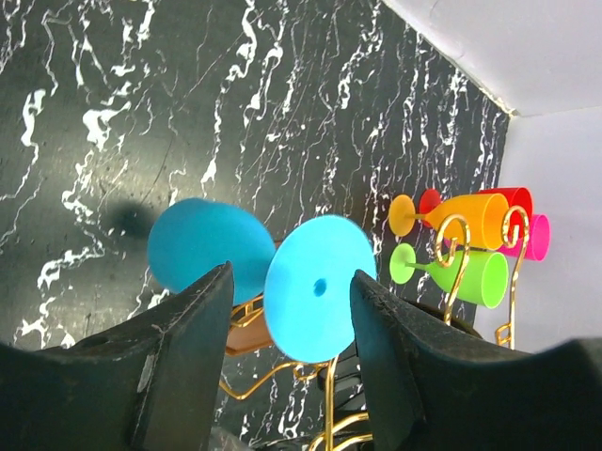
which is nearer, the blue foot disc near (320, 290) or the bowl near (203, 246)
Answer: blue foot disc
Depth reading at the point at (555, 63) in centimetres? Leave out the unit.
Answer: 70.2
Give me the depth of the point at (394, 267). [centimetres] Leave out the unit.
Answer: 65.4
